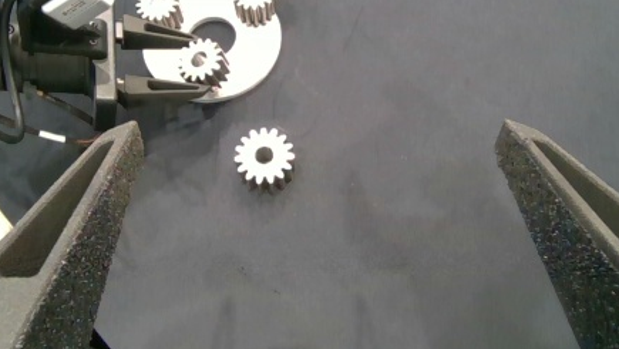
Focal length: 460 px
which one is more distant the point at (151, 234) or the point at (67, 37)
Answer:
the point at (151, 234)
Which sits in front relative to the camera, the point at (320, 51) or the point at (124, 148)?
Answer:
the point at (124, 148)
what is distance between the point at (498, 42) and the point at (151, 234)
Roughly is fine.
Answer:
37 centimeters
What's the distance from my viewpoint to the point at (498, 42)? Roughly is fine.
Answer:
46 centimeters
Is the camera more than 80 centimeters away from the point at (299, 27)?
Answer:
nope
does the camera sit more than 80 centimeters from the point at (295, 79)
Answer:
nope
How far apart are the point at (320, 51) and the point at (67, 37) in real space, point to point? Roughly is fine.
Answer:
23 centimeters
